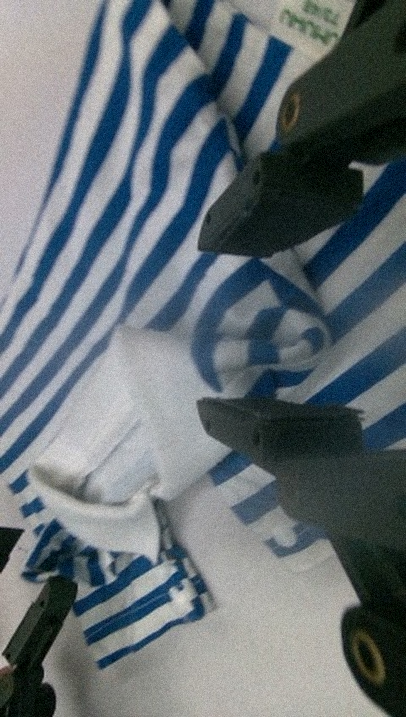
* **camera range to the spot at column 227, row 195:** 0.08 meters
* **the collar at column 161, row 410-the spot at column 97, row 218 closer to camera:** the collar at column 161, row 410
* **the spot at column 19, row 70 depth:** 0.19 meters
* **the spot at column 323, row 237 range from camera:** 0.12 meters
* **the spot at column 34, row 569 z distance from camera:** 0.23 meters
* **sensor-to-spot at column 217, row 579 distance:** 0.18 meters
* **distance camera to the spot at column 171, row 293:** 0.16 meters
